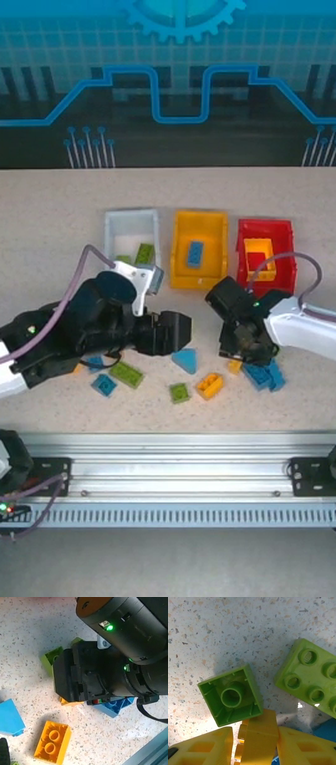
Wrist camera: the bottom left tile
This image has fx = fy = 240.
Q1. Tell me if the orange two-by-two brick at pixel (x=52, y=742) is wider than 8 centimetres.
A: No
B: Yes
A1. A

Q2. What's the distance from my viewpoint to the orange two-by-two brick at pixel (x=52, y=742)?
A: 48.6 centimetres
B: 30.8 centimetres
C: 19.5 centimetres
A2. B

